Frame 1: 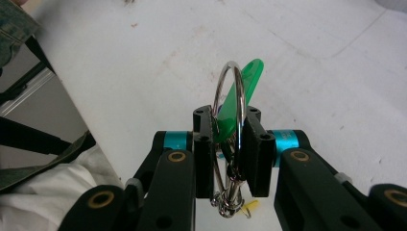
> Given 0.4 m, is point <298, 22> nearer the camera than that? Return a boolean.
true
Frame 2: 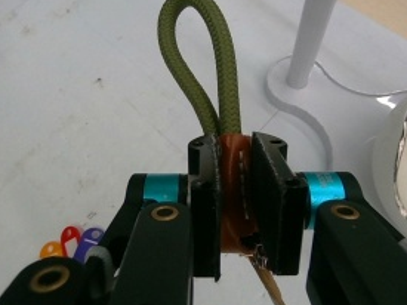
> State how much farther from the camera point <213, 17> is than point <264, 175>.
about 0.035 m
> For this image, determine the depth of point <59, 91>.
about 0.345 m
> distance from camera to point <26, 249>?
about 0.289 m
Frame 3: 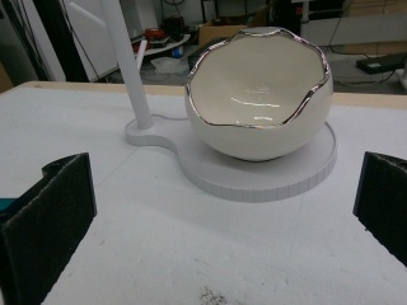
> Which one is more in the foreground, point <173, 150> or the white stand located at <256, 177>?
the white stand located at <256, 177>
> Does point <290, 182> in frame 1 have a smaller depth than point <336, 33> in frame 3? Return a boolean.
true
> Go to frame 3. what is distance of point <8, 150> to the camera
about 0.391 m
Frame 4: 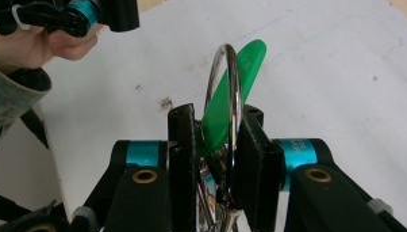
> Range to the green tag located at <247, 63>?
about 0.135 m
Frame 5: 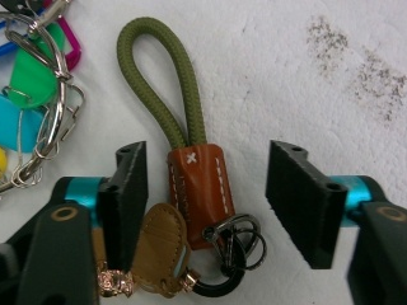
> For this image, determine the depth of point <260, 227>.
about 0.113 m
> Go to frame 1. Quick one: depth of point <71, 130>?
about 1.200 m
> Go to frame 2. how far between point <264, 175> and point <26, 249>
about 0.277 m
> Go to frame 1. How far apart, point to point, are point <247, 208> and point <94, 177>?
about 0.286 m
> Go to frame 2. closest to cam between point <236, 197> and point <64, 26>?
point <236, 197>
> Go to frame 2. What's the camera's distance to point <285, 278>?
about 0.259 m
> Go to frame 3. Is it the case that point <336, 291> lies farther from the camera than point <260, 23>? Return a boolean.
false
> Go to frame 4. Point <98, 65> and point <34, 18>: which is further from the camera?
point <98, 65>
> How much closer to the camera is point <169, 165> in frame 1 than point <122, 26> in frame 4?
0.076 m
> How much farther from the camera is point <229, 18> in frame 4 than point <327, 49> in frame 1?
0.214 m
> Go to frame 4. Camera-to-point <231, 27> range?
about 0.435 m
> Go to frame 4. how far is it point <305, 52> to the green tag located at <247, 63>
about 0.296 m
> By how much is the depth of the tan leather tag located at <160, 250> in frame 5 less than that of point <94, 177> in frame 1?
0.264 m
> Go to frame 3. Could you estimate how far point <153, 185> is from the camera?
about 0.282 m
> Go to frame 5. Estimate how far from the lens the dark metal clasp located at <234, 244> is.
about 0.108 m
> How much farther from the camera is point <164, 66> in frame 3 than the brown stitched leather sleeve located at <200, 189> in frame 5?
2.609 m
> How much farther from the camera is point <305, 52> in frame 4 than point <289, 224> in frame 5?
0.317 m
